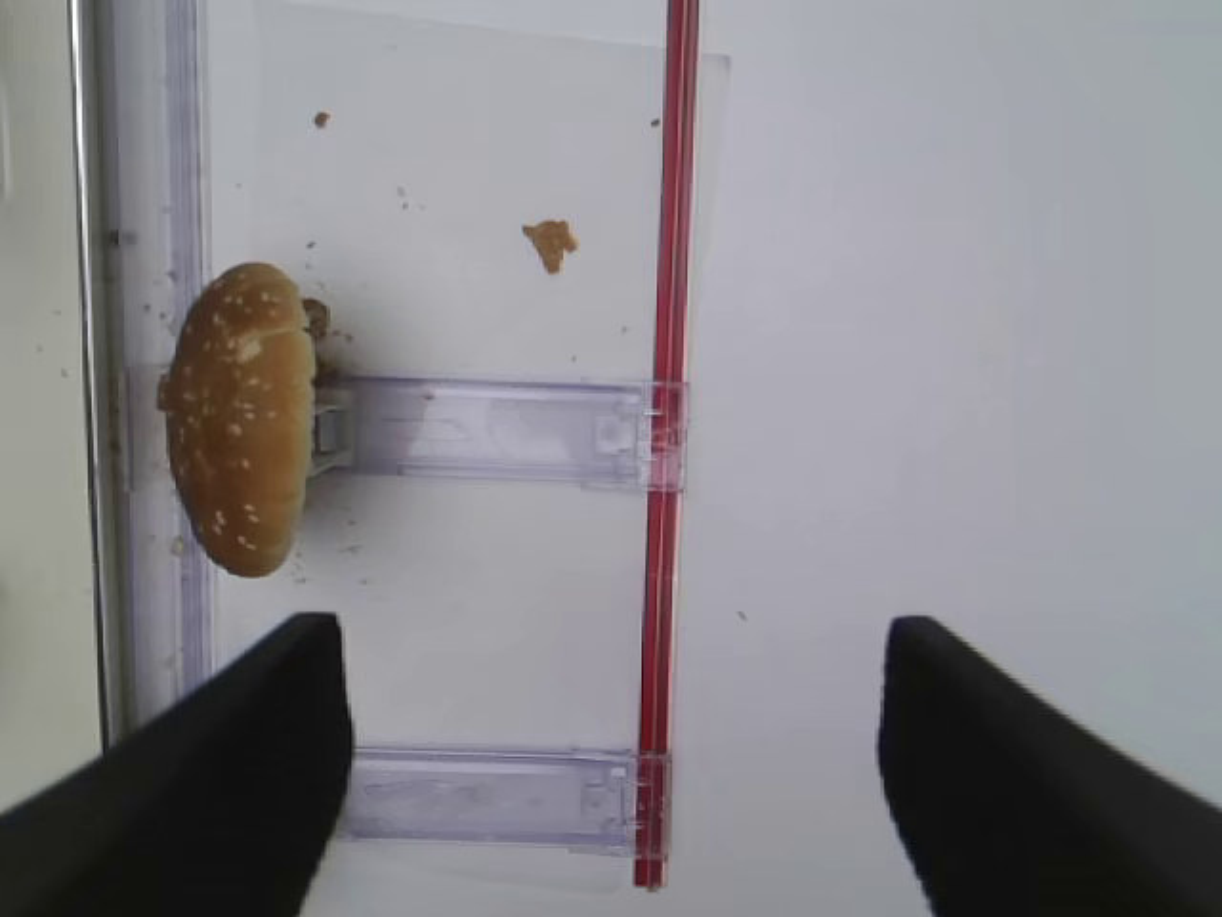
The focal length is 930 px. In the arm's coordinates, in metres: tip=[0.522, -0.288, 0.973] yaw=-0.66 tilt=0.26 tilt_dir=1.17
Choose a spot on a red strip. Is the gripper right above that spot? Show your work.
Red strip: at (652, 711)
Where the gripper would land: (651, 447)
Offset right in the image ≈ 0.001 m
Offset up in the image ≈ -0.096 m
Image right, in the arm's axes = (cos(yaw), sin(yaw)) = (cos(-0.66), sin(-0.66)) = (0.790, -0.613)
Image up, in the arm's axes = (-sin(yaw), cos(yaw)) = (0.613, 0.790)
Move = offset right * image right + offset up * image up = 0.001 * (0.790, -0.613) + (-0.096) * (0.613, 0.790) = (-0.058, -0.076) m
Goal = tip + move = (0.522, -0.288) + (-0.058, -0.076) = (0.464, -0.364) m
Distance to move = sqrt((-0.058)^2 + (-0.076)^2) = 0.096 m
Lined up (within 0.02 m)? 0.096 >= 0.02, so no
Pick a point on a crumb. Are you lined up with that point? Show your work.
Crumb: at (554, 239)
Where the gripper would land: (651, 447)
Offset right in the image ≈ -0.033 m
Offset up in the image ≈ 0.070 m
Image right, in the arm's axes = (cos(yaw), sin(yaw)) = (cos(-0.66), sin(-0.66)) = (0.790, -0.613)
Image up, in the arm's axes = (-sin(yaw), cos(yaw)) = (0.613, 0.790)
Move = offset right * image right + offset up * image up = -0.033 * (0.790, -0.613) + 0.070 * (0.613, 0.790) = (0.017, 0.076) m
Goal = tip + move = (0.522, -0.288) + (0.017, 0.076) = (0.539, -0.212) m
Distance to move = sqrt(0.017^2 + 0.076^2) = 0.078 m
Lined up (within 0.02 m)? 0.078 >= 0.02, so no
